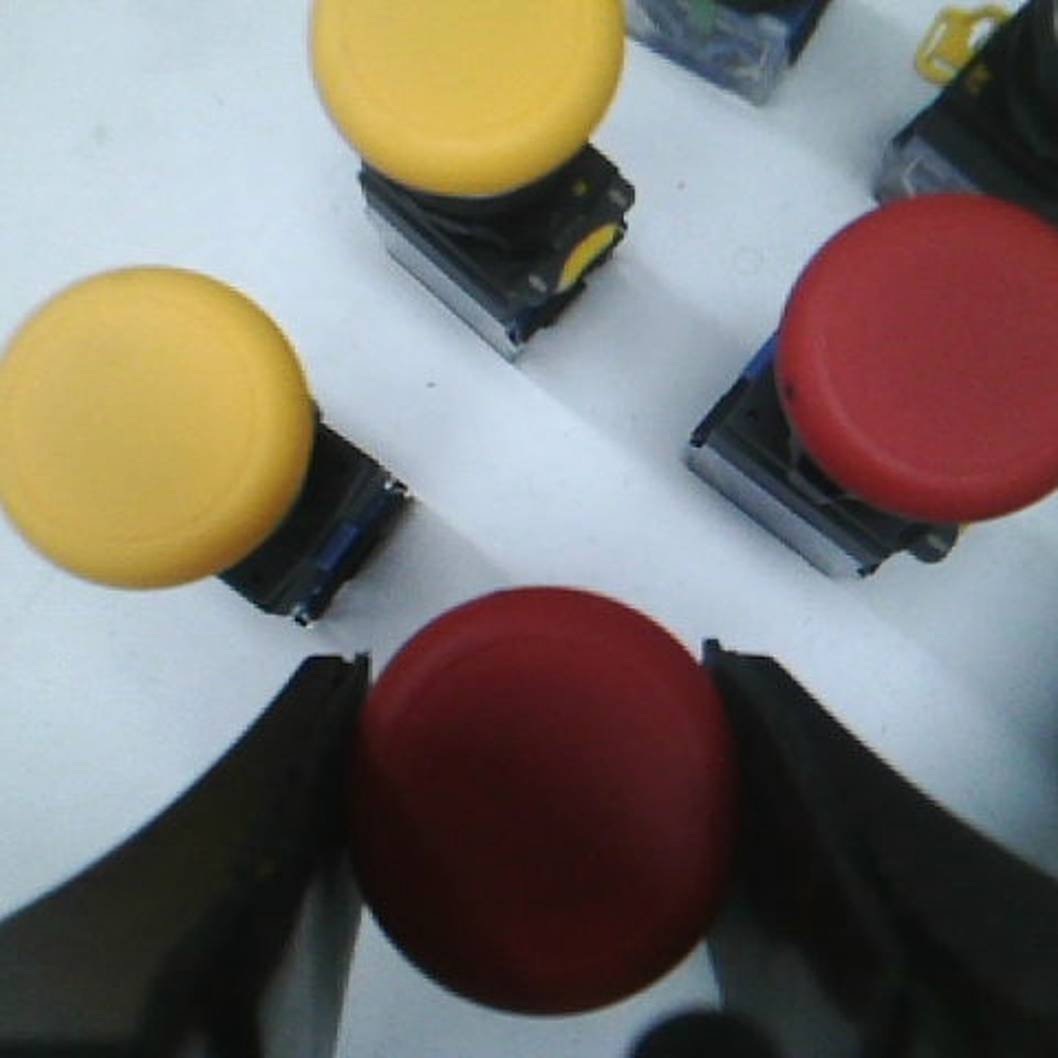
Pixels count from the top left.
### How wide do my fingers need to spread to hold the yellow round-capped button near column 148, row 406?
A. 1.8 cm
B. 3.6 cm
B

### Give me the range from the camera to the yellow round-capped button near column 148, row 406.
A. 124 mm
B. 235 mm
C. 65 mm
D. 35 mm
A

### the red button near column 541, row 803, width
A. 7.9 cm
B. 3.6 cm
B

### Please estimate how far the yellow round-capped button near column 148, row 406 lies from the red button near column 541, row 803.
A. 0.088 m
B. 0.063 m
B

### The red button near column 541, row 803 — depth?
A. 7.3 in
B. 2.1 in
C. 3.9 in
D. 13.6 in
C

